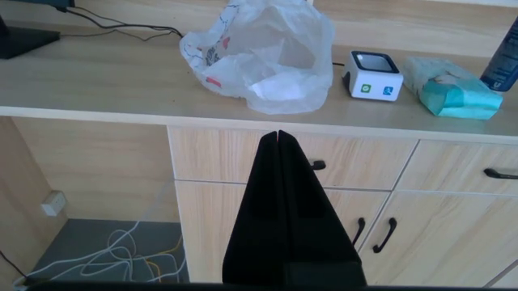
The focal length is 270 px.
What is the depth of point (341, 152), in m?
0.493
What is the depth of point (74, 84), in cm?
50.1
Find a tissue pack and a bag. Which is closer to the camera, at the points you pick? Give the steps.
Tissue pack: at (454, 94), depth ≈ 49.1 cm
Bag: at (260, 60), depth ≈ 39.0 cm
Compare the depths: 39.0 < 49.1
Closer: bag
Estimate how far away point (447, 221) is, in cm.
62.2
